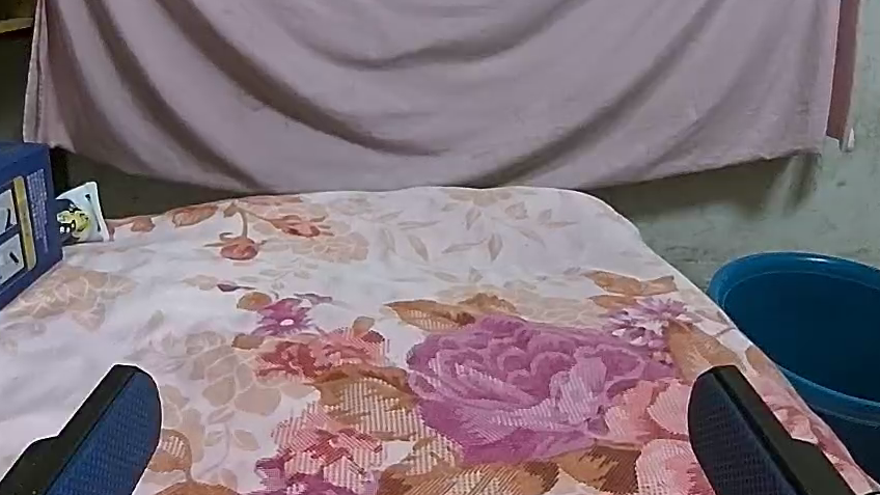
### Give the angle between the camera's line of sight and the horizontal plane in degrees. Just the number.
22

